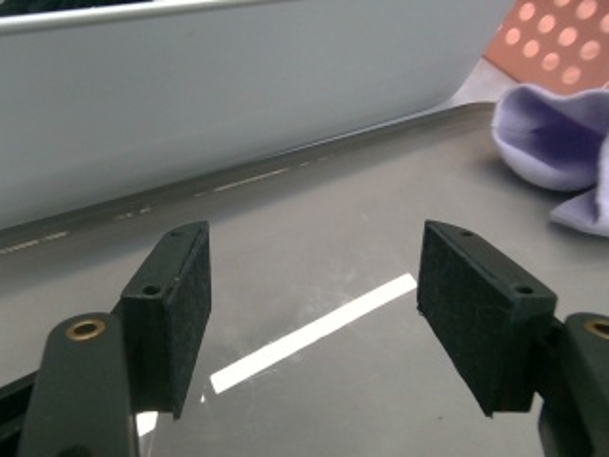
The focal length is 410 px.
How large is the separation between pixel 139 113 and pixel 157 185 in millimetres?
38

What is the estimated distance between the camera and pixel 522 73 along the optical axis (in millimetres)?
277

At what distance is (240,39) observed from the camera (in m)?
0.13

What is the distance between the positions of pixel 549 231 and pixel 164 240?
0.18 metres

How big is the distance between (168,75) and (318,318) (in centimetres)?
9.4

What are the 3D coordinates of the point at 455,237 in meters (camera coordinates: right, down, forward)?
(0.032, 0.002, 0.091)

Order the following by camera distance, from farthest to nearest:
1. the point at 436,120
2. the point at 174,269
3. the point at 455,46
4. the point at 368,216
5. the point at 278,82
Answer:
the point at 436,120, the point at 455,46, the point at 368,216, the point at 278,82, the point at 174,269

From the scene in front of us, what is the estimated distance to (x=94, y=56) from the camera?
10.7 cm

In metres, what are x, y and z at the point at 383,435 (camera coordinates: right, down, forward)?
(0.023, 0.062, 0.126)

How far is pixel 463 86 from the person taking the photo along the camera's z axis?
0.871ft

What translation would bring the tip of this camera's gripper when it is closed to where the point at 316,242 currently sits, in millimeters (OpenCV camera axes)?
(4, -2, 52)

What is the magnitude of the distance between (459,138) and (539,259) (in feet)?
0.26

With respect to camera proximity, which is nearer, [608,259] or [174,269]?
[174,269]

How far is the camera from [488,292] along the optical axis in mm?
77

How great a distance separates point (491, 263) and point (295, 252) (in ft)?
0.29

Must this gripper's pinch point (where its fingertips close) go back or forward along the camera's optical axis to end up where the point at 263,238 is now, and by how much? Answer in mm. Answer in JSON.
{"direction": "forward", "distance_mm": 48}

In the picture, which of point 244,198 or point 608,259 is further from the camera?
point 608,259

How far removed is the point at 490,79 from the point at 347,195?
0.16m

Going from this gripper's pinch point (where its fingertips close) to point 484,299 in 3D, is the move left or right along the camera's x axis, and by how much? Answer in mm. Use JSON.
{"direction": "right", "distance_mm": 32}

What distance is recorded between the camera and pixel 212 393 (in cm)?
12.3

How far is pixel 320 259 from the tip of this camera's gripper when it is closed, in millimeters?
48

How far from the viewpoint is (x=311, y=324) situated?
0.470ft

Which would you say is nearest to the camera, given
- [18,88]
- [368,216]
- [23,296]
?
[18,88]

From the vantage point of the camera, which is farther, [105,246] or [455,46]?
[455,46]

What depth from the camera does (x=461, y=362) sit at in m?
0.09

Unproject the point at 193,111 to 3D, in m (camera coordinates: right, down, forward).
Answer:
(-0.039, -0.041, 0.141)

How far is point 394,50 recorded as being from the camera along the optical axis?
178 millimetres
